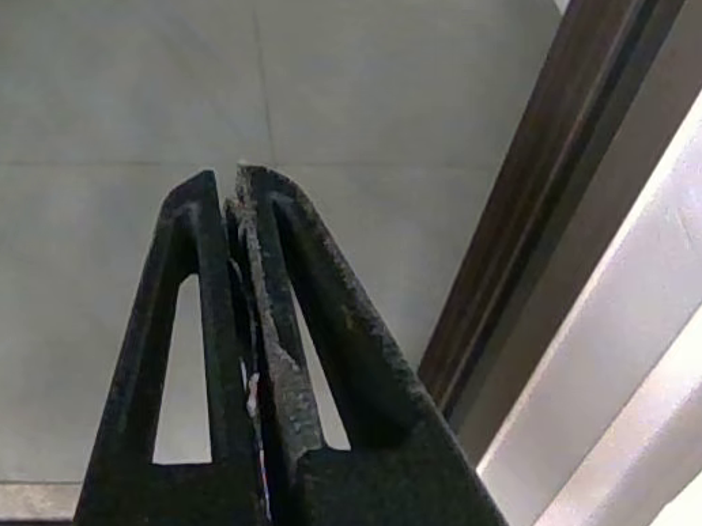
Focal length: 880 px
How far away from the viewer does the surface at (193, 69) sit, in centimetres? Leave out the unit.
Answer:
157.9
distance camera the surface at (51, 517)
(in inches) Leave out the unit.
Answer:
39.6
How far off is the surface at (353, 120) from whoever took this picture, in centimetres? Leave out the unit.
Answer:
156.2
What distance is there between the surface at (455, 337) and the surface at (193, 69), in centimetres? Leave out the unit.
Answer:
96.7
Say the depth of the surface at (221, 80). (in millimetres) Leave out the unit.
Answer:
1576
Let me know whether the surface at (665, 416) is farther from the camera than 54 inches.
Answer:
Nope
